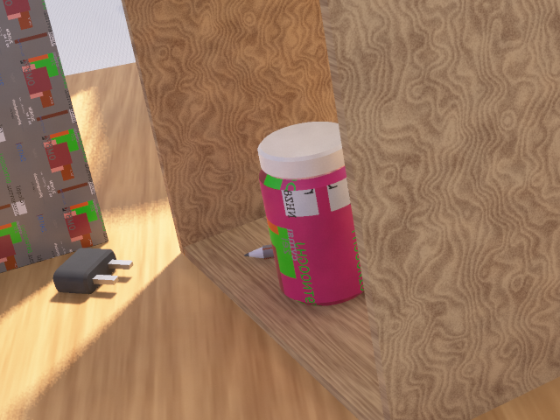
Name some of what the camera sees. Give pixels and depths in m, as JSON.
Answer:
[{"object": "plug", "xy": [88, 270], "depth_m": 0.763}]

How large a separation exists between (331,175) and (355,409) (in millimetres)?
145

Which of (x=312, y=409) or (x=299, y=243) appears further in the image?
(x=299, y=243)

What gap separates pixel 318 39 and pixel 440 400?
0.332 metres

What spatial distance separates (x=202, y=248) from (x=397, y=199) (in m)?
0.313

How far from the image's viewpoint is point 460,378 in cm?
55.5

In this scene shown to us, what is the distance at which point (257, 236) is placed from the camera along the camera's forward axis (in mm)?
790

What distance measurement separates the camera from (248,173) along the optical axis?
0.800 metres

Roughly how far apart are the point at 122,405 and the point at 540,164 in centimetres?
28.3

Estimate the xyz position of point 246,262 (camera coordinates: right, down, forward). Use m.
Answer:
(-0.024, 0.038, 0.756)

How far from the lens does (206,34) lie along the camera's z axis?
749 millimetres

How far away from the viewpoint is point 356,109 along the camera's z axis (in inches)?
18.60

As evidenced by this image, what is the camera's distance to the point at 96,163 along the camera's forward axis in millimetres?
1002

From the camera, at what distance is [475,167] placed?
1.686 feet

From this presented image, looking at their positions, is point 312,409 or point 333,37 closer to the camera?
point 333,37

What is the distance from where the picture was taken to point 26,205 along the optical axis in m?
0.810

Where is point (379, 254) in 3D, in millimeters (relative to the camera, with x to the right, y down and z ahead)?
(47, 21, 504)

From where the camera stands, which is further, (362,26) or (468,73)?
(468,73)
